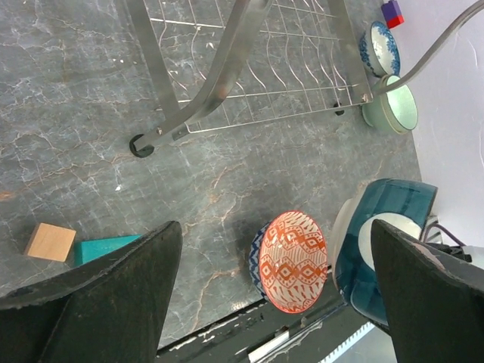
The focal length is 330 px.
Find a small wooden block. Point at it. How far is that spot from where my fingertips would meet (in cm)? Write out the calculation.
Where the fingertips would meet: at (274, 223), depth ≈ 14.9 cm
Small wooden block: at (52, 238), depth ≈ 24.9 cm
Ahead = object depth - fingertip depth = 24.9 - 14.9 = 10.0 cm
Right of the fingertips ≈ -17.2 cm
Down from the fingertips ≈ 2.4 cm
Distance = √(ahead² + right² + down²) = √(10.0² + (-17.2)² + 2.4²) = 20.0 cm
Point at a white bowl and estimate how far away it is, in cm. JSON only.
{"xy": [376, 44], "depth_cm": 65.7}
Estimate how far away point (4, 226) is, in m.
0.25
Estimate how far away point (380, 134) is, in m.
0.70
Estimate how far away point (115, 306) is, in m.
0.09
